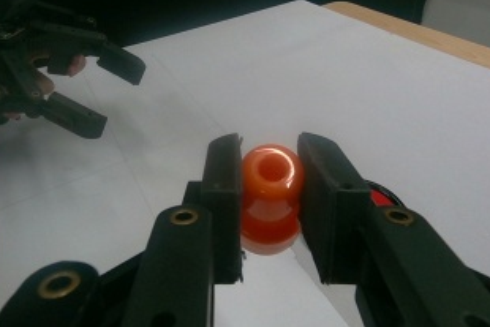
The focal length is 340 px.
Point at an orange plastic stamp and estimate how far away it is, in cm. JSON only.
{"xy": [271, 163], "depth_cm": 9.6}
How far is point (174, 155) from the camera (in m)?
0.305
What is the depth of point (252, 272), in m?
0.214
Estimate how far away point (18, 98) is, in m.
0.226
